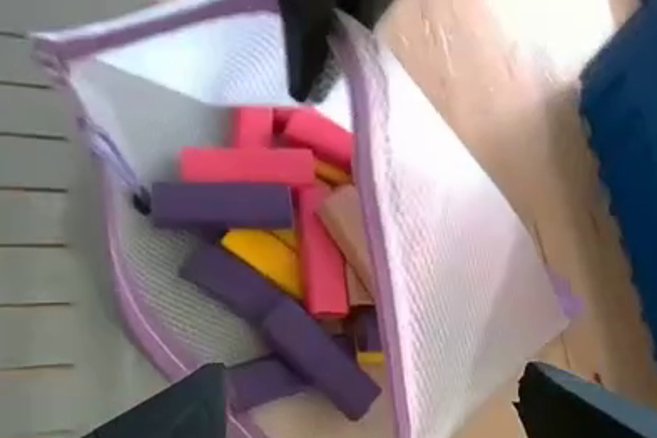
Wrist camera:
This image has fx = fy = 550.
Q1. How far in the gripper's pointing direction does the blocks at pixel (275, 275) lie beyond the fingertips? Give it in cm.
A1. Still 19.3 centimetres.

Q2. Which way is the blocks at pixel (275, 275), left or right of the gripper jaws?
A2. Left, as far as I can tell.

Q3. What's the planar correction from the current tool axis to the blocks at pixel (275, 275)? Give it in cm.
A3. It's 4.3 centimetres to the left and 3.9 centimetres down.

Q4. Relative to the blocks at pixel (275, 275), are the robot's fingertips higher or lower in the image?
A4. In the image, the robot's fingertips appear lower than the blocks at pixel (275, 275).

